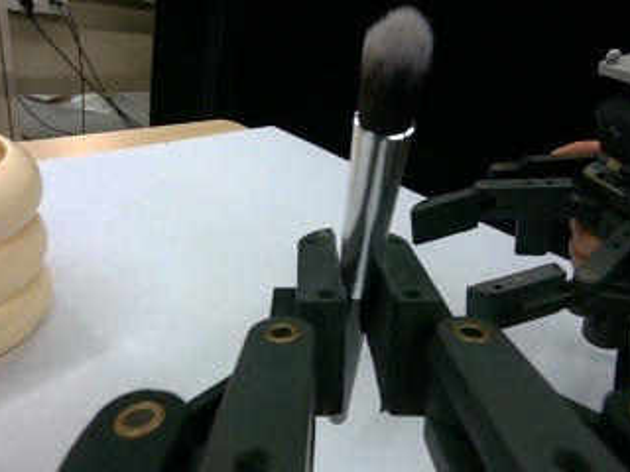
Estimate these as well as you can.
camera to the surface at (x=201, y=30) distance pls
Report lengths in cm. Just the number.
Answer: 137.0
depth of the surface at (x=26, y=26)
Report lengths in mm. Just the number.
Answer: 1410
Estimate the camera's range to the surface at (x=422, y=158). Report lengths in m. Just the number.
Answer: 1.063
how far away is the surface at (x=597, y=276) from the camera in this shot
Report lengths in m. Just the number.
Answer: 0.171
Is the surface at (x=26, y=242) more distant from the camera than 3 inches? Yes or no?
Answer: yes
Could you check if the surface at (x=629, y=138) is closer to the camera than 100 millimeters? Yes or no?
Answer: no
